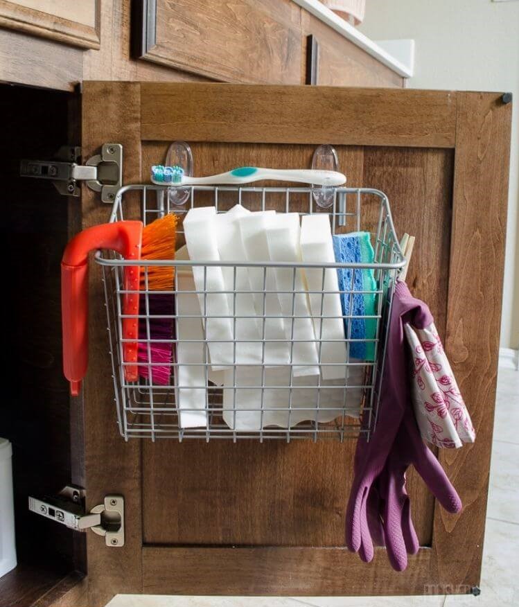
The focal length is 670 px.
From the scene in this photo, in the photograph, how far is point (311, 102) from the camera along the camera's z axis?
36.1 inches

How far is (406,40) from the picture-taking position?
2.43 meters

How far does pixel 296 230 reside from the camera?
2.71 feet

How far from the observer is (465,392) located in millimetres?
992

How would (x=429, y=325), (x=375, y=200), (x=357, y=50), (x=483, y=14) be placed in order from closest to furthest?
(x=429, y=325)
(x=375, y=200)
(x=357, y=50)
(x=483, y=14)

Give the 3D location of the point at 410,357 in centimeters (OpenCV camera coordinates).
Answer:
(19, 7, 83)

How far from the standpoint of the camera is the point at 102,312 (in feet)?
3.14

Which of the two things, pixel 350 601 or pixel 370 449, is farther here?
pixel 350 601

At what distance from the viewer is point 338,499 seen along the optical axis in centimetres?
102

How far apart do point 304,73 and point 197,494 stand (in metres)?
1.01

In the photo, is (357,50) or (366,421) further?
(357,50)

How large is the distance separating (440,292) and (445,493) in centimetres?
28

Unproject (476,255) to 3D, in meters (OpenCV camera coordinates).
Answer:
(0.31, -0.07, 0.96)

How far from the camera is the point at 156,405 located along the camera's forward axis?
977mm

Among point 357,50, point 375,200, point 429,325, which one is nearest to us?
point 429,325

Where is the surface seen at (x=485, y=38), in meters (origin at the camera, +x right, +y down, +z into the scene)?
(0.79, -0.93, 2.36)

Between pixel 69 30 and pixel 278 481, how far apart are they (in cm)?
69

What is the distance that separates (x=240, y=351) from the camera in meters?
0.83

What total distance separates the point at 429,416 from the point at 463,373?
8.0 inches

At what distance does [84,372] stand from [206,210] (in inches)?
10.3

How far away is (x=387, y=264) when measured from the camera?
31.0 inches

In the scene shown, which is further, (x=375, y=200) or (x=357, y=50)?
(x=357, y=50)

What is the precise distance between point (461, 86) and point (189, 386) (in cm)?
198
